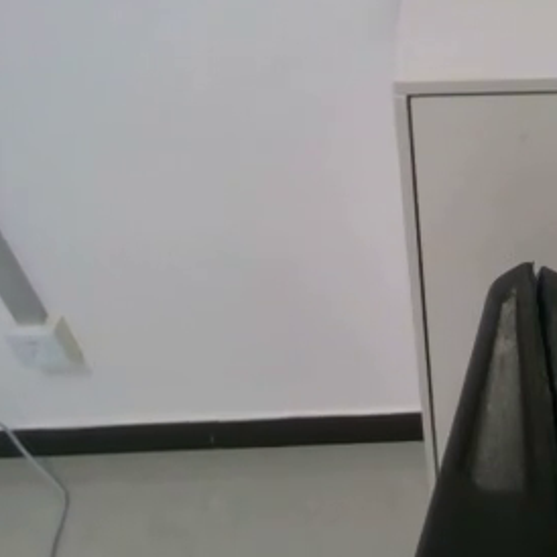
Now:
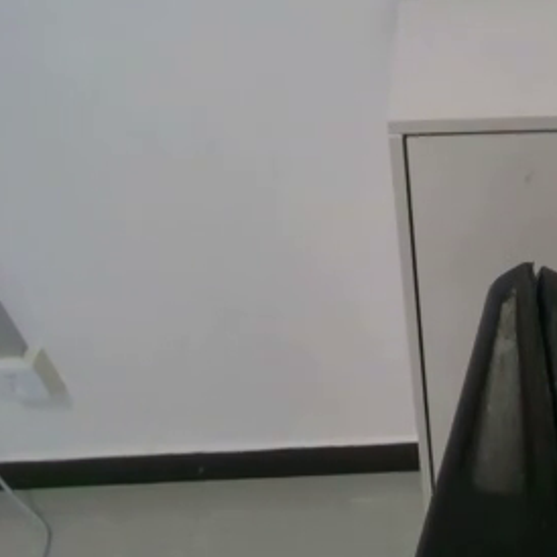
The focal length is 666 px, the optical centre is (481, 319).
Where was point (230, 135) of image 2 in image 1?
[244, 109]
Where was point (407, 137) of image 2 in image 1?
[411, 97]
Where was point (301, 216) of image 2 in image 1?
[311, 188]
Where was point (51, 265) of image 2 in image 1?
[73, 235]
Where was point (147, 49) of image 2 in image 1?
[167, 27]
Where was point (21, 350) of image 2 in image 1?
[42, 318]
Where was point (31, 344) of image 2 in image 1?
[51, 312]
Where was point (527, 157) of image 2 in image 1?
[521, 118]
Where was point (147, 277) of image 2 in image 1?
[164, 247]
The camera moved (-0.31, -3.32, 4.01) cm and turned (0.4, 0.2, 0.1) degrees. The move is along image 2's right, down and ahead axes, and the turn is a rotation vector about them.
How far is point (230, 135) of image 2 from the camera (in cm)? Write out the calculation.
In image 1: (244, 109)
Lens distortion: small
With the camera's turn undone = (244, 109) rotated by (-0.4, -0.2, -0.1) degrees = (242, 114)
Parallax in y = 114 - 135 = -21 px
Pixels from centre = 114 - 319 = -205 px
Depth = (focal length × move down - pixels from centre × move ahead) / parallax = (666 × (-3.32) - (-205) × 4.01) / (-21) = (-2211.12 - (-822.05)) / (-21) = -1389.07 / (-21) = 66.1 cm
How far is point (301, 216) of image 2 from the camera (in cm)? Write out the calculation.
In image 1: (311, 188)
Lens distortion: small
With the camera's turn undone = (311, 188) rotated by (-0.4, -0.2, -0.1) degrees = (309, 193)
Parallax in y = 193 - 216 = -23 px
Pixels from centre = 193 - 319 = -126 px
Depth = (focal length × move down - pixels from centre × move ahead) / parallax = (666 × (-3.32) - (-126) × 4.01) / (-23) = (-2211.12 - (-505.26)) / (-23) = -1705.86 / (-23) = 74.2 cm
